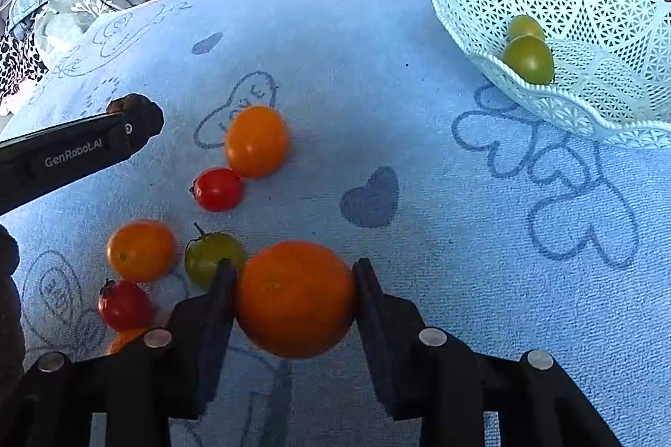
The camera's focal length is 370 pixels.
If this photo were printed on clear film and viewed from the back, would the large orange round fruit @ (142, 249) be on the left or right of the yellow-green fruit @ (528, 56)?
=> right
If the red cherry tomato @ (218, 189) is dragged toward the yellow-green fruit @ (528, 56), which side of the red cherry tomato @ (218, 189) trails, right or left?
=> left
